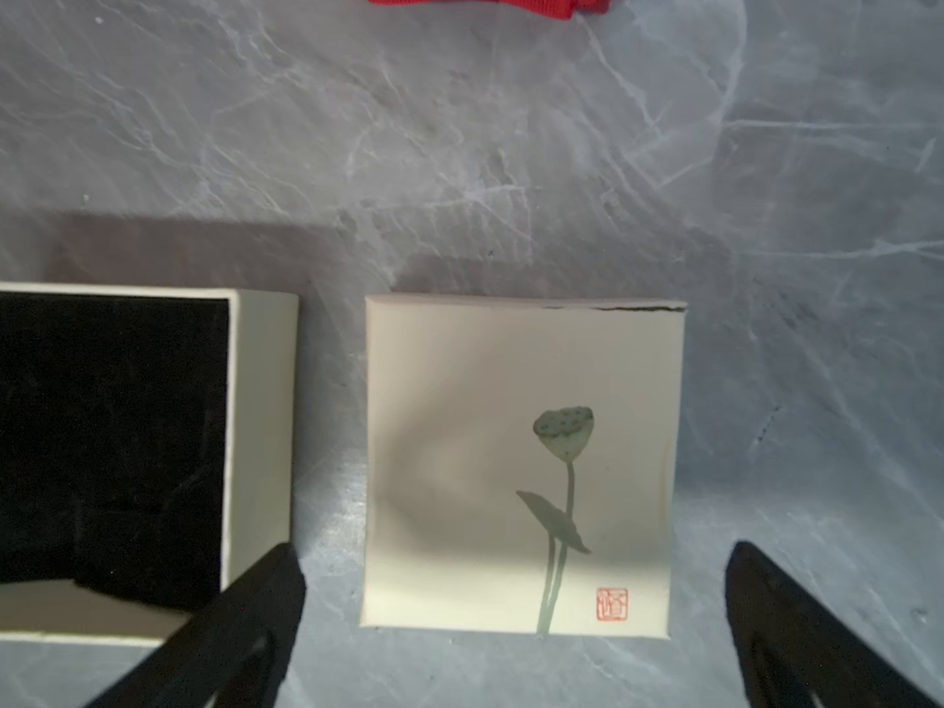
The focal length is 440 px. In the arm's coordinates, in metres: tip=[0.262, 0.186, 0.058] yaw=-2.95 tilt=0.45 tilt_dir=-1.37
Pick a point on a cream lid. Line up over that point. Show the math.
Cream lid: at (476, 443)
Spot straight below the gripper: (515, 513)
Gap right in the picture ≈ -0.011 m
Gap up in the picture ≈ 0.017 m
Picture right, in the arm's axes = (cos(yaw), sin(yaw)) = (cos(-2.95), sin(-2.95)) = (-0.982, -0.190)
Picture up, in the arm's axes = (-sin(yaw), cos(yaw)) = (0.190, -0.982)
Move = gap right × picture right + gap up × picture up = -0.011 × (-0.982, -0.190) + 0.017 × (0.190, -0.982) = (0.014, -0.015) m
New position = tip + move = (0.262, 0.186) + (0.014, -0.015) = (0.276, 0.171) m
Distance to move = √(0.014² + (-0.015)²) = 0.021 m
Lined up already (within 0.02 m)? 0.021 ≥ 0.02, so no
